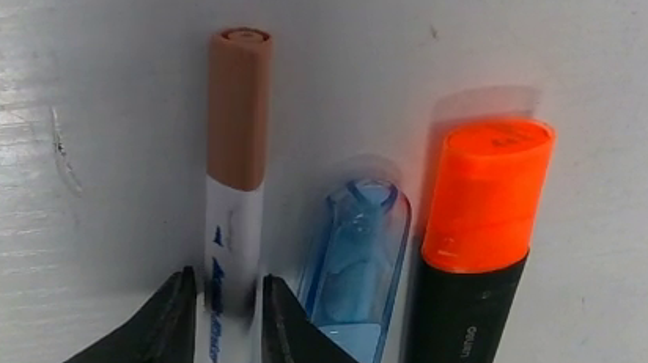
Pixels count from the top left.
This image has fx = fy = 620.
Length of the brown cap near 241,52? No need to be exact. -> Estimated 3 centimetres.
